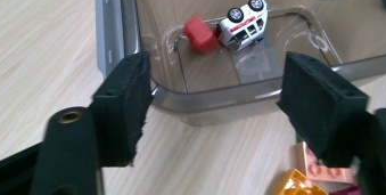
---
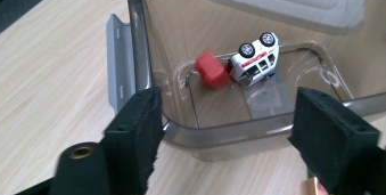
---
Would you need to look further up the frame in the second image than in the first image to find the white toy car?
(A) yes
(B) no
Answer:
B
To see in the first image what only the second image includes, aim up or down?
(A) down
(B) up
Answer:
B
